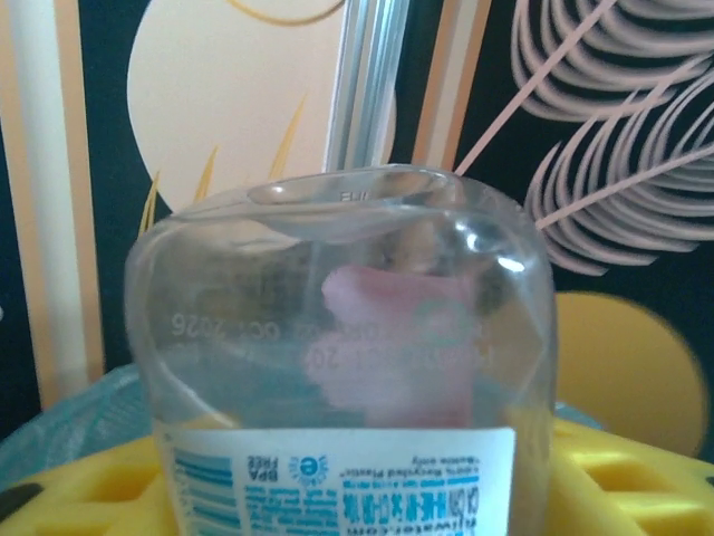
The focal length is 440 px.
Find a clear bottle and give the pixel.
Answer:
(347, 347)

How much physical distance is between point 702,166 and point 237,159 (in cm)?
32.9

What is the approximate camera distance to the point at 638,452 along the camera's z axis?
69 mm

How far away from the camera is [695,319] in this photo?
297 millimetres

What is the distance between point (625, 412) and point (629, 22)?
27.6 cm

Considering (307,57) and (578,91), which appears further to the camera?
(307,57)

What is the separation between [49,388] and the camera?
316 mm

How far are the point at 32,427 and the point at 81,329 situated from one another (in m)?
0.171

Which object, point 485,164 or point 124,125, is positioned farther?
point 485,164

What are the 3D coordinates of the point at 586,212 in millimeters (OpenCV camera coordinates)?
(171, -45, 326)

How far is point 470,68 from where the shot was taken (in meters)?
0.360

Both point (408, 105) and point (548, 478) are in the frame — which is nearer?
point (548, 478)

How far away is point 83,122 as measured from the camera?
0.269 m

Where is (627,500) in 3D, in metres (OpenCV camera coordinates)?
(0.036, 0.030, 0.057)

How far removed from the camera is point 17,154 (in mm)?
251

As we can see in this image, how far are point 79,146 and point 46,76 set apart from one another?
4.1 cm

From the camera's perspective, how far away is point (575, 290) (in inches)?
13.50

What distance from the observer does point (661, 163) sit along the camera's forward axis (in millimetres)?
291
